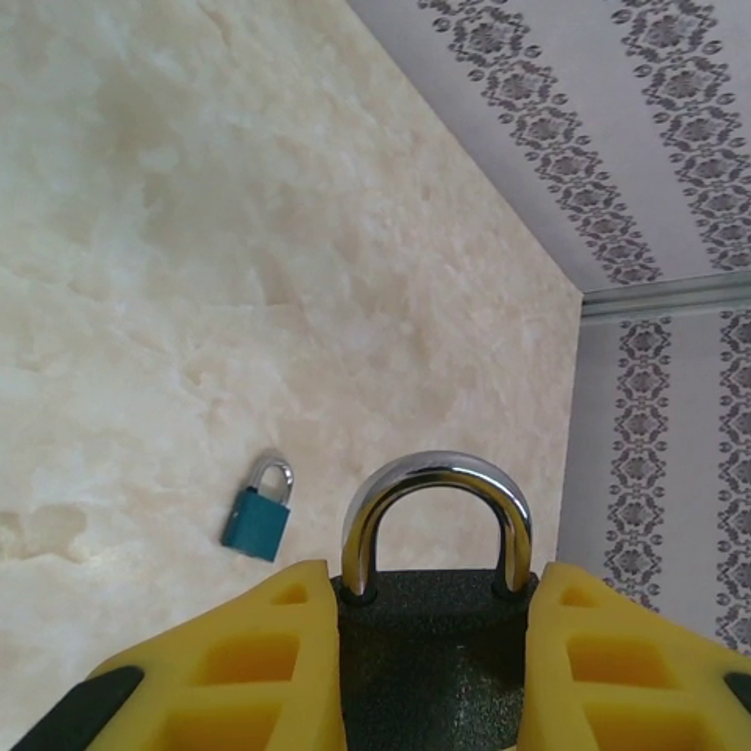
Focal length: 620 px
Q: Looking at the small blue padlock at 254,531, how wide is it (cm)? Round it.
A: The small blue padlock at 254,531: about 3 cm.
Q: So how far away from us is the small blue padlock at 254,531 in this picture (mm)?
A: The small blue padlock at 254,531 sits about 369 mm away.
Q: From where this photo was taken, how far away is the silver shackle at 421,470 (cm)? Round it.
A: Close to 8 cm.
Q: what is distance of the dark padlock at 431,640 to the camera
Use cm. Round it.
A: About 8 cm.
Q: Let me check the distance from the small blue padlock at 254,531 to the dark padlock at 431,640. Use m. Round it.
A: Around 0.31 m.
